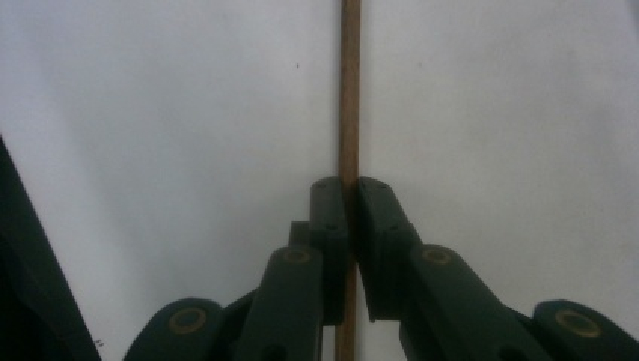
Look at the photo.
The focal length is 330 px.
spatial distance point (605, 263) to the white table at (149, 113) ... 6.5 inches
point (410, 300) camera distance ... 2.6 inches
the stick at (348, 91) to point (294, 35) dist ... 1.0 inches
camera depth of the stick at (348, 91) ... 4.2 inches
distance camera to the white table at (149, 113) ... 4.4 inches
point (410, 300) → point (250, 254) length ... 2.6 inches
